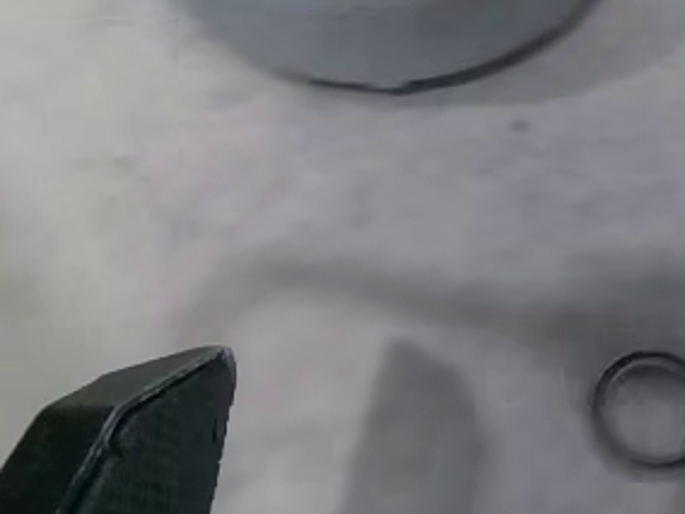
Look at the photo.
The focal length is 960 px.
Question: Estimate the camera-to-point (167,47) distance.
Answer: about 18 cm

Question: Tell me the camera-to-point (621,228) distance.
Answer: about 14 cm

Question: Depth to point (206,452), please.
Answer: about 10 cm

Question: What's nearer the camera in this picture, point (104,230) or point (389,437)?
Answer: point (389,437)

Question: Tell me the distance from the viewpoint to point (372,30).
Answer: about 16 cm

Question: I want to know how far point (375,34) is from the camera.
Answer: about 16 cm

